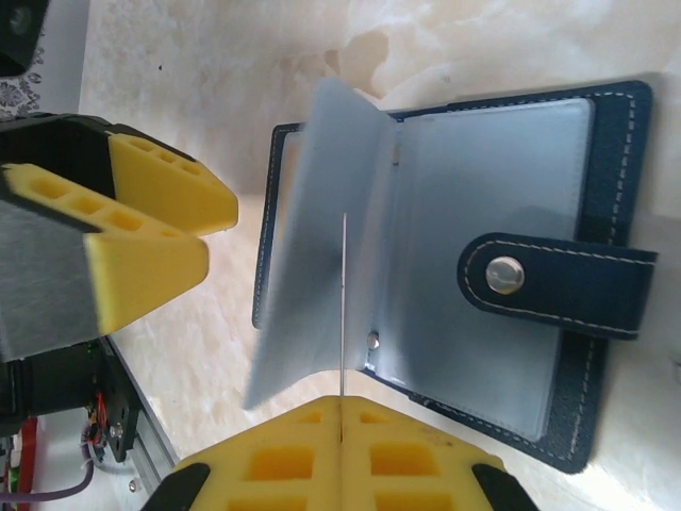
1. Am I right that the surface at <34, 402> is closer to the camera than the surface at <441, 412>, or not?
no
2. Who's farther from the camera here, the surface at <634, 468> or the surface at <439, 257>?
the surface at <439, 257>
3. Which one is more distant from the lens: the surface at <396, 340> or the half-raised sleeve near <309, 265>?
the surface at <396, 340>
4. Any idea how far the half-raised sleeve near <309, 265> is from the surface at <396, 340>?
about 4.8 cm
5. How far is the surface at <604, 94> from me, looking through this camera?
about 10.8 cm
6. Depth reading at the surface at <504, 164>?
about 12.5 cm
